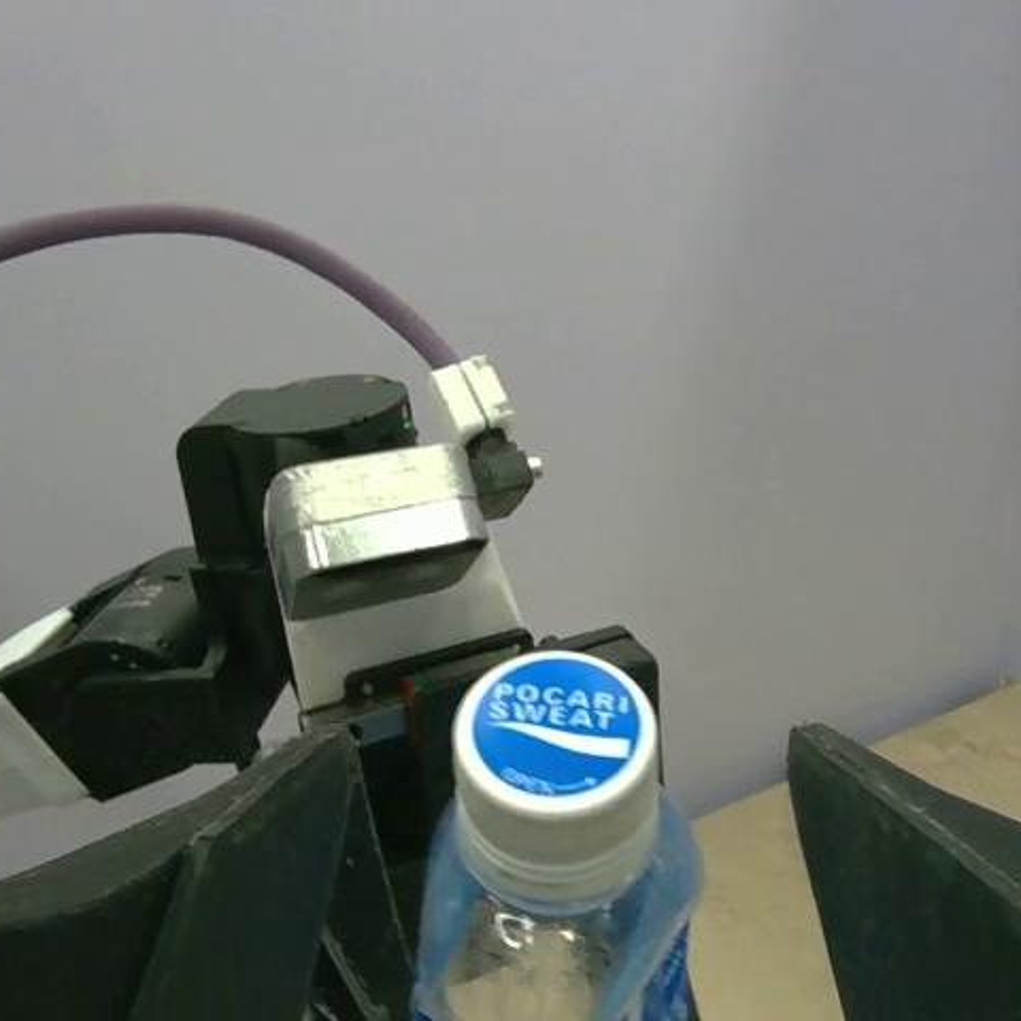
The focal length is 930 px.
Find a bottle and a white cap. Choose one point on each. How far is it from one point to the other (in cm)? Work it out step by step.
Bottle: pixel (564, 877), depth ≈ 13.9 cm
White cap: pixel (558, 796), depth ≈ 13.1 cm
Gap across the image ≈ 1.5 cm
Depth gap = 13.9 - 13.1 = 0.8 cm
Total distance = √(gap across the image² + depth gap²) = √(1.5² + 0.8²) = 1.7 cm
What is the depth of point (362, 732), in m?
0.223
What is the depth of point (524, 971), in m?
0.149
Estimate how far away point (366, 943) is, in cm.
21.1
